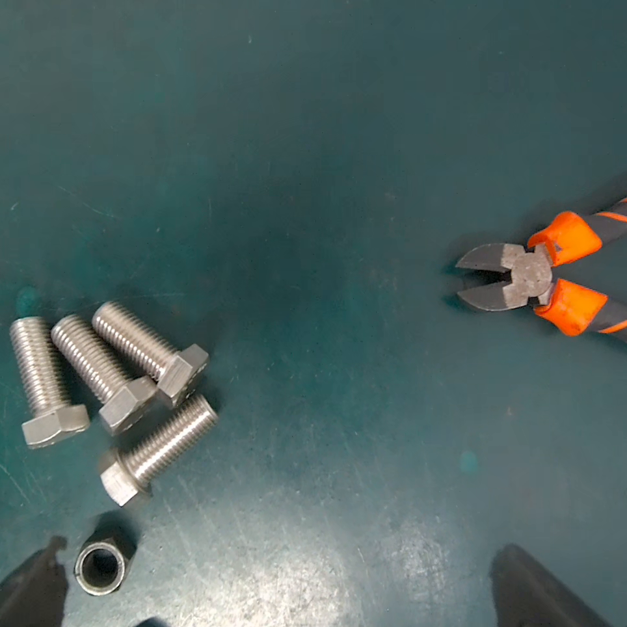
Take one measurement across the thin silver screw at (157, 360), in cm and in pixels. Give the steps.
True size ≈ 5.2 cm
Opposite edges: (93, 325), (196, 382)
Apparent size = √((196 - 93)² + (382 - 325)²) = 118 px
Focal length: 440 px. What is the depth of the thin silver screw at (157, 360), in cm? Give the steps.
Depth = focal length × true size / apparent size = 440 × 5.2 / 118 = 19.4 cm
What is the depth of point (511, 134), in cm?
21.3
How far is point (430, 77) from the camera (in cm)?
21.4
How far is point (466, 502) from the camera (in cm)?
20.2
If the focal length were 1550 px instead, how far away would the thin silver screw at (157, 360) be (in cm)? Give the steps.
Depth = focal length × true size / apparent size = 1550 × 5.2 / 118 = 68.3 cm
